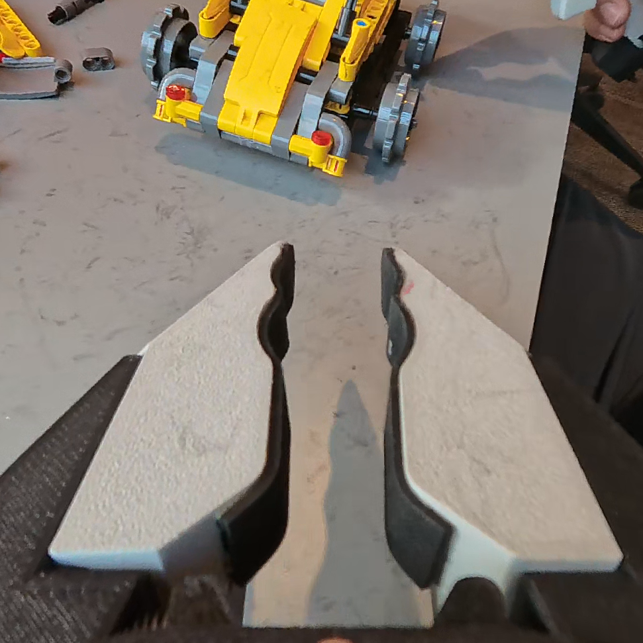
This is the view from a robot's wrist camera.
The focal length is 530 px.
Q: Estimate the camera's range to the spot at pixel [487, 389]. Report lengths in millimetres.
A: About 87 mm from the camera.
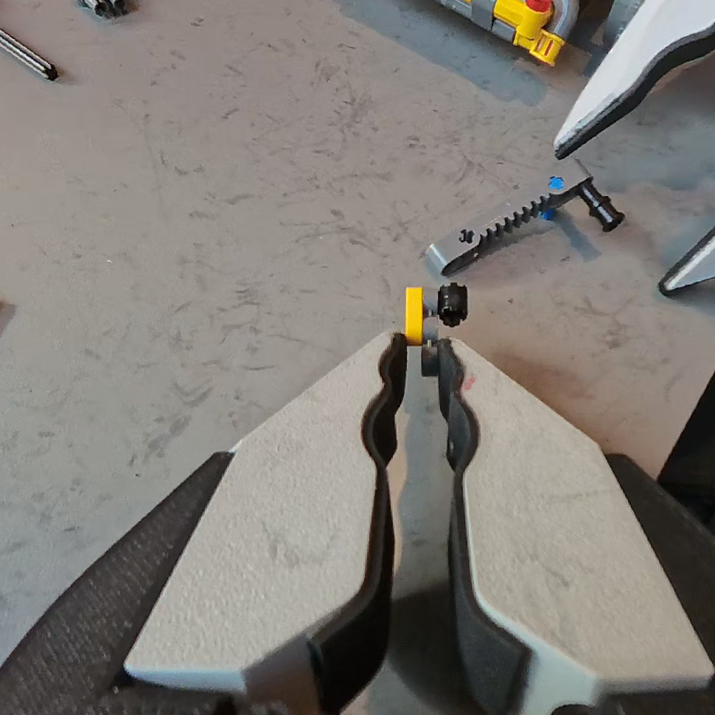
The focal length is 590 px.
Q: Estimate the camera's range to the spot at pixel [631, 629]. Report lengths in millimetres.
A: About 63 mm from the camera.
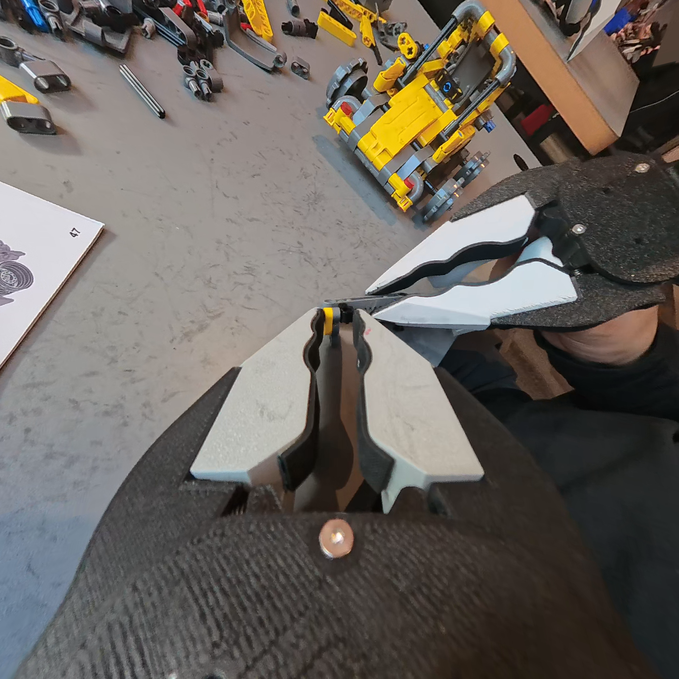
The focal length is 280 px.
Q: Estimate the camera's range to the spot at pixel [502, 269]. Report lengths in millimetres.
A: About 204 mm from the camera.
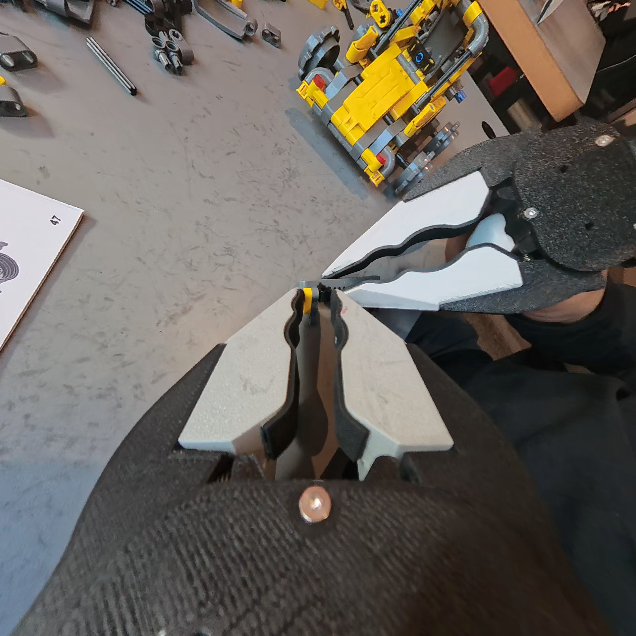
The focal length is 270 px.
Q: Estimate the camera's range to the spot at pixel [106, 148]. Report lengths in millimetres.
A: About 132 mm from the camera.
